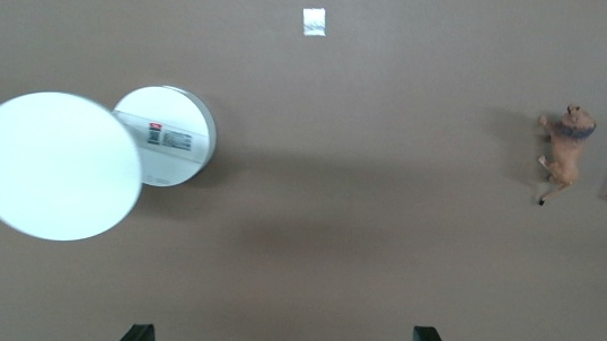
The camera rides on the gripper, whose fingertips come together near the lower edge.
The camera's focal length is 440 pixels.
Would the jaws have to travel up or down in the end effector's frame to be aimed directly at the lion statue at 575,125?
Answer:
Up
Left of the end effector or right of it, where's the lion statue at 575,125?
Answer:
Right
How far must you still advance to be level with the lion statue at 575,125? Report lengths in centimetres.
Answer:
About 31.3 centimetres
